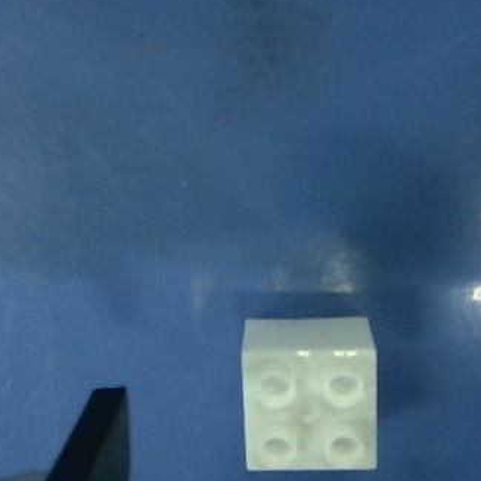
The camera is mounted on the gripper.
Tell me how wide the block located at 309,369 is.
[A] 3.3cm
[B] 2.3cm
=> [A]
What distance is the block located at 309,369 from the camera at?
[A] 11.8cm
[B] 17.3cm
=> [B]
